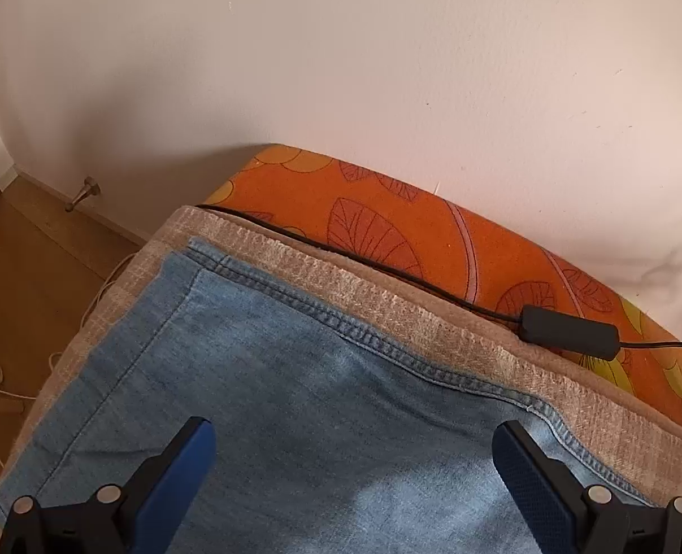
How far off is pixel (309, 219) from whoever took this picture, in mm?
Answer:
Somewhere near 231 mm.
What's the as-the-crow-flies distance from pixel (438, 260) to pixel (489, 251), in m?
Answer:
Approximately 0.041 m.
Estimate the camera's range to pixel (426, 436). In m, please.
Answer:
Approximately 0.137 m.
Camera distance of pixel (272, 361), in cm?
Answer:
I'd say 16.1 cm.
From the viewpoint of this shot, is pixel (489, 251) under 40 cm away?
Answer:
yep
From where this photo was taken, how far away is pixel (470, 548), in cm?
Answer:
Approximately 10.5 cm.
